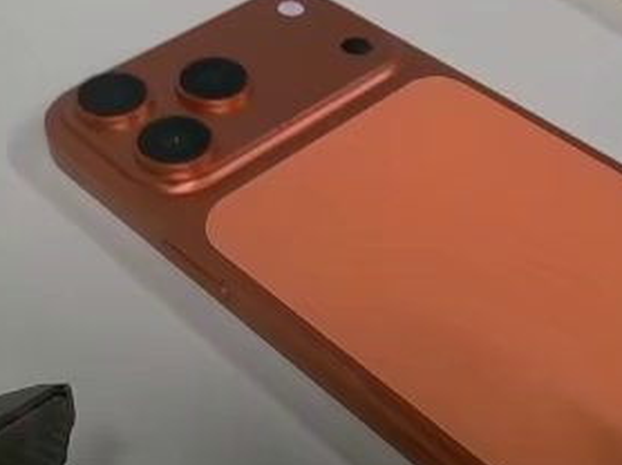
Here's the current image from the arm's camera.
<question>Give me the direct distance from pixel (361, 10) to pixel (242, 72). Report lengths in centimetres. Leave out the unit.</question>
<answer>6.6</answer>
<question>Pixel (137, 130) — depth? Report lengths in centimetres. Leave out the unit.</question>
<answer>17.3</answer>
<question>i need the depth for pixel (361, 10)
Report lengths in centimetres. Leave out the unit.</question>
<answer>23.7</answer>
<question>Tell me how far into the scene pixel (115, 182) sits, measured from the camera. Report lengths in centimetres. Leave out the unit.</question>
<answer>16.7</answer>
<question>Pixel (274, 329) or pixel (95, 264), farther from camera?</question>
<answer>pixel (95, 264)</answer>
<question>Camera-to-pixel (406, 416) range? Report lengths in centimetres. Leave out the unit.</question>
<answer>12.5</answer>
